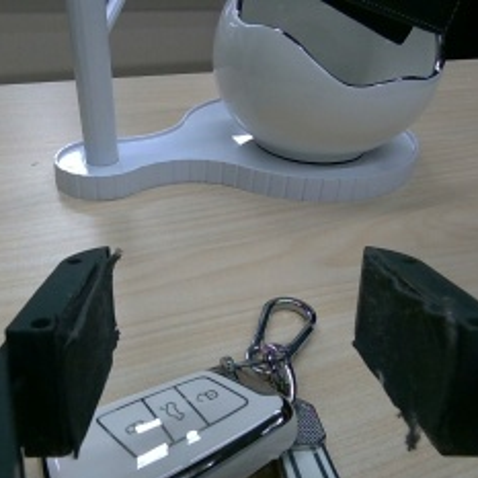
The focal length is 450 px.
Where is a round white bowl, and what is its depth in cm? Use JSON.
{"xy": [327, 87], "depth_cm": 22.3}
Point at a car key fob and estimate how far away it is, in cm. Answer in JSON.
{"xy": [187, 435], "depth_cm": 11.1}
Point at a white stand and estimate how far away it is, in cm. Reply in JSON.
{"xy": [202, 150], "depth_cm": 28.2}
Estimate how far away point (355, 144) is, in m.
0.253
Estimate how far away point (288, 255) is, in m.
0.219
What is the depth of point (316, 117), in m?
0.236
